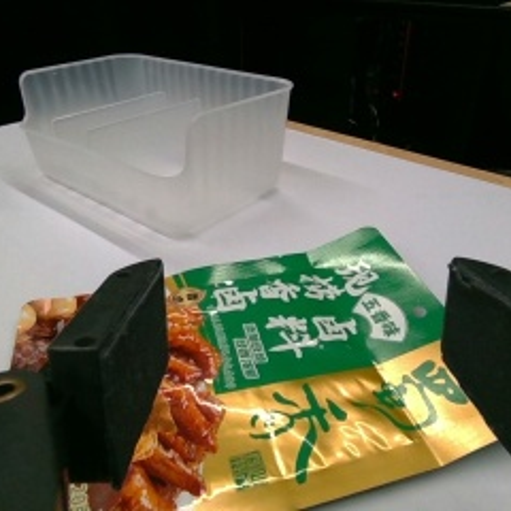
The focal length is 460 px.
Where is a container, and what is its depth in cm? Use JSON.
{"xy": [154, 143], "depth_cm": 44.2}
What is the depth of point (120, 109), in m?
0.433
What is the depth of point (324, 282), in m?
0.287
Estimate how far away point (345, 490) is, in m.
0.179
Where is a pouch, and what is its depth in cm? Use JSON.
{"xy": [282, 352], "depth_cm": 23.7}
